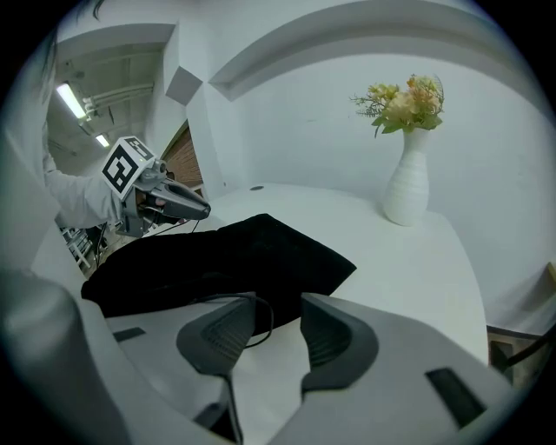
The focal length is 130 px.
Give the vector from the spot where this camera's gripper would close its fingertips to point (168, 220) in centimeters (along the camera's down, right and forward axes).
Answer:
(-6.3, -19.2, 9.4)

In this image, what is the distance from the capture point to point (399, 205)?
0.213m

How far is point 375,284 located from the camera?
0.463 ft

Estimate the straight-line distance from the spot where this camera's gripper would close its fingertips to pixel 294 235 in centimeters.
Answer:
14.0

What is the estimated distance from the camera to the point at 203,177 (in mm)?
1040

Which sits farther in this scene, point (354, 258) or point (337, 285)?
point (354, 258)

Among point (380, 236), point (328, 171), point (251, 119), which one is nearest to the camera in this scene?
point (380, 236)

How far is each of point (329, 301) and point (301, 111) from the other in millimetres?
748

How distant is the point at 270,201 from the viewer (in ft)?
1.423

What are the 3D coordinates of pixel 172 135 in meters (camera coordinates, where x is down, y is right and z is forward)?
(-1.220, -1.408, 1.264)

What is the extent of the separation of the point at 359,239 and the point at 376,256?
0.160ft

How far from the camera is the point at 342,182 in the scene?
0.577 m

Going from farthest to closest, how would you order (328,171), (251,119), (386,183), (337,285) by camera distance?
(251,119)
(328,171)
(386,183)
(337,285)

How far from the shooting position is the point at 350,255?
0.192 metres

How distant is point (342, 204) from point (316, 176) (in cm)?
36.1

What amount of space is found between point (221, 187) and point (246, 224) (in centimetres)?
78.4

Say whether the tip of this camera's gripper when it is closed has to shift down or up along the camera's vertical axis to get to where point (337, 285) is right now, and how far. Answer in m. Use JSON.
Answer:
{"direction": "down", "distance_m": 0.023}

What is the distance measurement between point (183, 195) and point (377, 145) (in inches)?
26.37

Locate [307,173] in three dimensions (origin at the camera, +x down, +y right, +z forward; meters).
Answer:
(-0.284, 0.160, 0.670)

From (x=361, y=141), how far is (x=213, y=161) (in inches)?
35.81

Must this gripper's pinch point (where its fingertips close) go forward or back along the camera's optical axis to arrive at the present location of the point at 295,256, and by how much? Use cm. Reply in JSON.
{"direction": "forward", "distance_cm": 8.9}

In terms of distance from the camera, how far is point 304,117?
0.521 metres

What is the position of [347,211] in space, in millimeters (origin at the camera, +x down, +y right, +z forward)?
(-37, 180, 309)

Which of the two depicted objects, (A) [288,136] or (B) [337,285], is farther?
(A) [288,136]

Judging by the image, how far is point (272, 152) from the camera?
2.406 ft

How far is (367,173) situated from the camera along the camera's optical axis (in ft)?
1.585

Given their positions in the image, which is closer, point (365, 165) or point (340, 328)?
point (340, 328)
